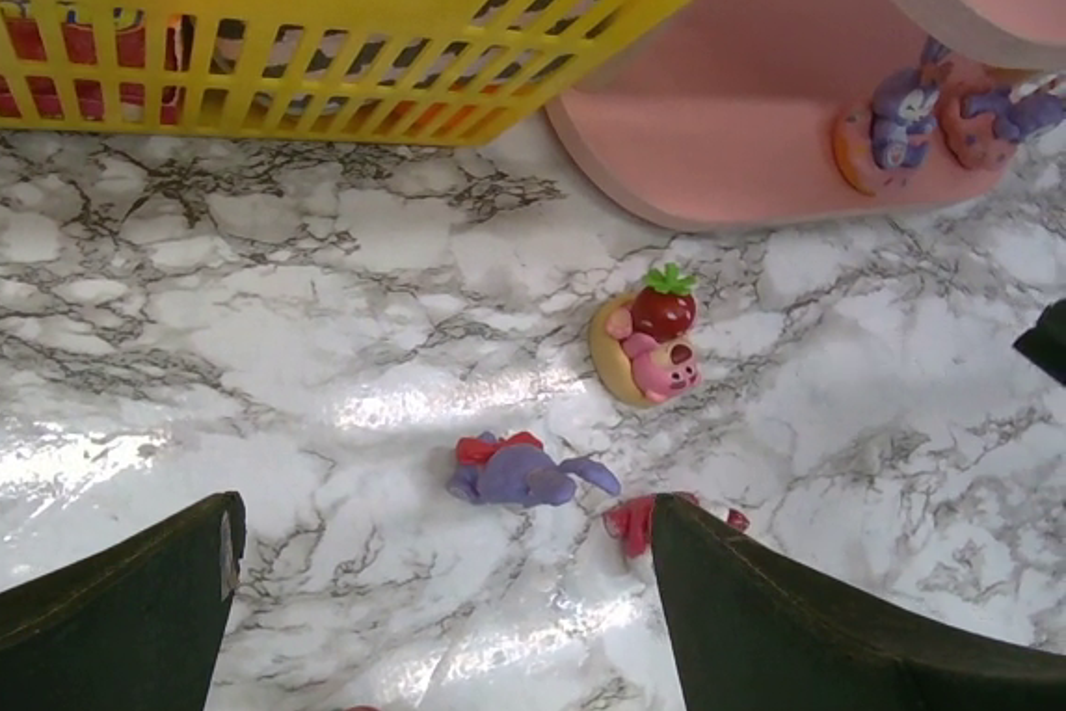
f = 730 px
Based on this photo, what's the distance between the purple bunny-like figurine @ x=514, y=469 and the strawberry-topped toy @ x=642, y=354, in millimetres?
Close to 104 millimetres.
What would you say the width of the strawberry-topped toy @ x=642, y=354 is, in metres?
Around 0.049 metres across.
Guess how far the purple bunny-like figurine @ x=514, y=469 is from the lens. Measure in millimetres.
313 millimetres from the camera.
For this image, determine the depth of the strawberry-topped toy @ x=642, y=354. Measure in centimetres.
Close to 37.0 centimetres.
